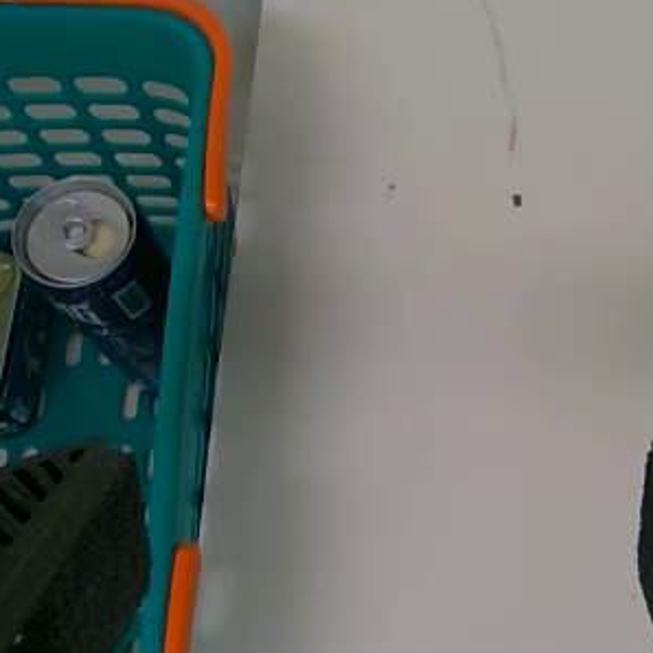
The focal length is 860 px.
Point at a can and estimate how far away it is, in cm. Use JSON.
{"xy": [84, 242], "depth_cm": 37.0}
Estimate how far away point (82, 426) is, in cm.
50.3
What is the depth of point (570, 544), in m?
0.341
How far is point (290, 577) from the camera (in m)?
0.337
